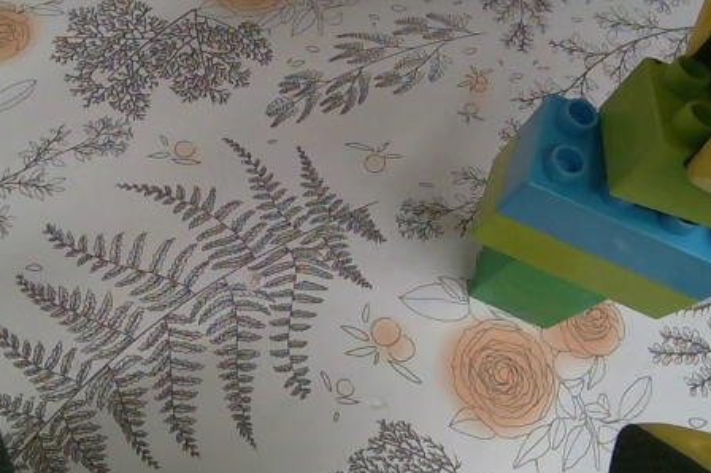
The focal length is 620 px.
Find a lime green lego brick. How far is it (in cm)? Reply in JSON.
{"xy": [664, 110], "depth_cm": 14.0}
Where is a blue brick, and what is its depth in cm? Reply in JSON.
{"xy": [557, 196], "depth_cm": 15.7}
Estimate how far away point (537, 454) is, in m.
0.21
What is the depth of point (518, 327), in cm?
22.4
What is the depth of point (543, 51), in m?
0.28
